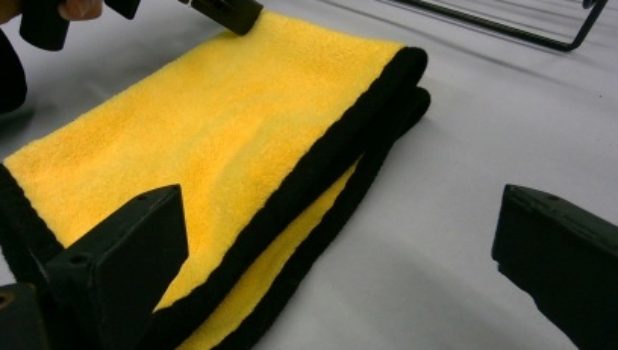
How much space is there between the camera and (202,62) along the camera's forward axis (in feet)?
0.668

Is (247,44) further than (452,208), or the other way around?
(247,44)

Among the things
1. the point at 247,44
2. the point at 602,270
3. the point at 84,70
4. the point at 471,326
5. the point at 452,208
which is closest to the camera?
the point at 602,270

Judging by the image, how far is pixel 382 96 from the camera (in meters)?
0.143

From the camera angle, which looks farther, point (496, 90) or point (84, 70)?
point (84, 70)

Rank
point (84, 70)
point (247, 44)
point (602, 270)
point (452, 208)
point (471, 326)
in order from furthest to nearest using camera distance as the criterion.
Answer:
point (84, 70) > point (247, 44) > point (452, 208) > point (471, 326) > point (602, 270)

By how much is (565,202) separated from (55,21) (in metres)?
0.280

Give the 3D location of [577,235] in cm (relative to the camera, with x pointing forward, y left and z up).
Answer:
(6.5, -5.4, -1.2)

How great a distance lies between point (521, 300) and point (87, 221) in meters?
0.177

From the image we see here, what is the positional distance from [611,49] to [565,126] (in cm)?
6.6

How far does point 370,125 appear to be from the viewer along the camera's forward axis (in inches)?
5.76

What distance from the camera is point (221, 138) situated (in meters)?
0.162

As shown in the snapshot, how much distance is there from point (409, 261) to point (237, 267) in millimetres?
69

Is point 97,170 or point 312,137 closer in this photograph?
point 312,137

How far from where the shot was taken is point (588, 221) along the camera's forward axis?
0.067 metres

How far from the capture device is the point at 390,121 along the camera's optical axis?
156 mm

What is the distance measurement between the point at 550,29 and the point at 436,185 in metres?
0.135

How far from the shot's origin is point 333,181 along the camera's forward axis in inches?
5.81

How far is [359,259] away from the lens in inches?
5.50

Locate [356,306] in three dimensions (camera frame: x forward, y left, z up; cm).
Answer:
(12.9, -1.9, -5.2)

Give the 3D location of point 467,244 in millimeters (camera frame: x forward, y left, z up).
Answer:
(135, -65, -29)

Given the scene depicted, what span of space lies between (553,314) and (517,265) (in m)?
0.012

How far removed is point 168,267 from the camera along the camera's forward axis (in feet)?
0.262
